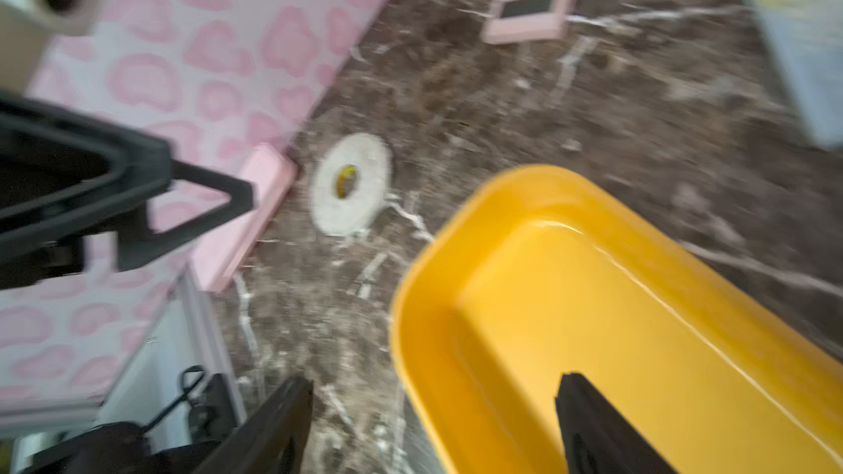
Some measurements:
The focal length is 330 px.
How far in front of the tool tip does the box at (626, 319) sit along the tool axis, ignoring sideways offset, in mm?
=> Approximately 102mm.
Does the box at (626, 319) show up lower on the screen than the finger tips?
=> No.
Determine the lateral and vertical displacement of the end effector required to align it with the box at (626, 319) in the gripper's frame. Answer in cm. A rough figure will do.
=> 13cm right / 7cm down.
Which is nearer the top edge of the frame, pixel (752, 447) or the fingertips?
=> The fingertips.
